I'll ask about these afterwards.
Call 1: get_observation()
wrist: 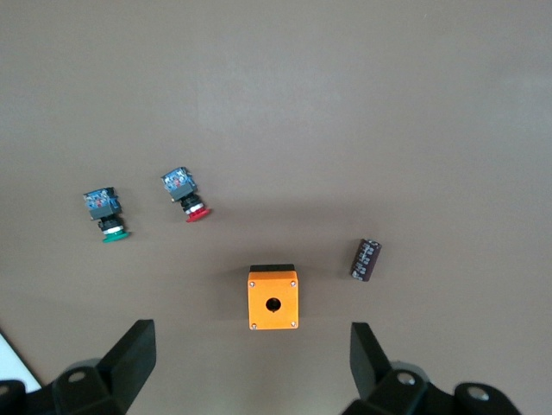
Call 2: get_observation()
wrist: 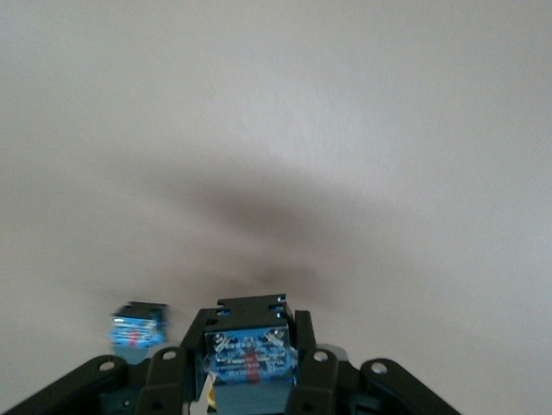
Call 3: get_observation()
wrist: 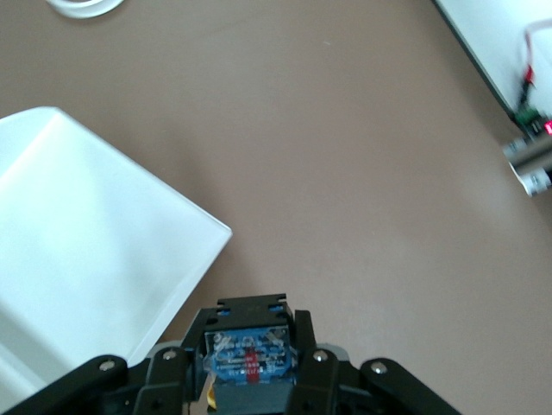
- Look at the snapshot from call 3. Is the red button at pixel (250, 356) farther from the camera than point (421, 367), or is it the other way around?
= point (421, 367)
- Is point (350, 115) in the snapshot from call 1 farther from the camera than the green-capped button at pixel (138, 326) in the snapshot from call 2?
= Yes
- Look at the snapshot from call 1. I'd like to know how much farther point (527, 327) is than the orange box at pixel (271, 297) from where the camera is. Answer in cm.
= 9.4
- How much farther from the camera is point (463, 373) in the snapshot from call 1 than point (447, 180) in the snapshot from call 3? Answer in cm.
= 10.7
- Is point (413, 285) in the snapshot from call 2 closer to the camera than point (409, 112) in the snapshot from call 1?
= Yes
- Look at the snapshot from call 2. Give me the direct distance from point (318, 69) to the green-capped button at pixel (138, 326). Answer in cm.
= 23.2
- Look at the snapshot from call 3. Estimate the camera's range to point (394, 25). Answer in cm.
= 53.6
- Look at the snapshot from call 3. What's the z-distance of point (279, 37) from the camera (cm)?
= 54.8
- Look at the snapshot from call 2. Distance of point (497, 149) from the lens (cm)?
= 25.0
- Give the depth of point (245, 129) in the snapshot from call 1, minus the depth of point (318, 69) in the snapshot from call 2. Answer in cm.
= 25.1
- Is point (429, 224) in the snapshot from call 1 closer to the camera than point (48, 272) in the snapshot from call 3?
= No
